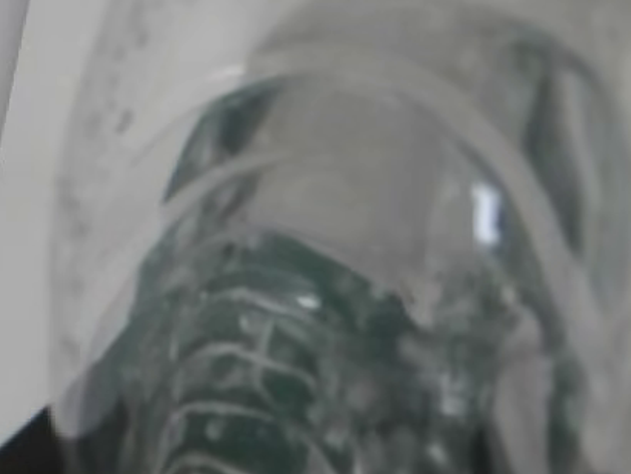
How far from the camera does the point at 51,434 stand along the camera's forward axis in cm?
8.8

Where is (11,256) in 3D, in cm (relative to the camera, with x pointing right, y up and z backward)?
(-15.3, -1.0, -37.8)

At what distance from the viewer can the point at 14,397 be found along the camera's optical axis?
0.373m

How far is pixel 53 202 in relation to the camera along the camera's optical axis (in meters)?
0.345

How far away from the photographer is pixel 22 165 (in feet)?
1.213

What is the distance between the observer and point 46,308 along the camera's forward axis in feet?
1.151

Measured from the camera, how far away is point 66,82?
0.347 meters

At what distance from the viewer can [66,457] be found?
0.085 m

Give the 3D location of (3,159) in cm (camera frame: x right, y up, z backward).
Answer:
(-16.1, 4.0, -38.3)

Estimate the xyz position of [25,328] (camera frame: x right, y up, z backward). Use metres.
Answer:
(-0.141, -0.044, -0.368)

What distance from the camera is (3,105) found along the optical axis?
0.377m

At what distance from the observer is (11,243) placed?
0.378m
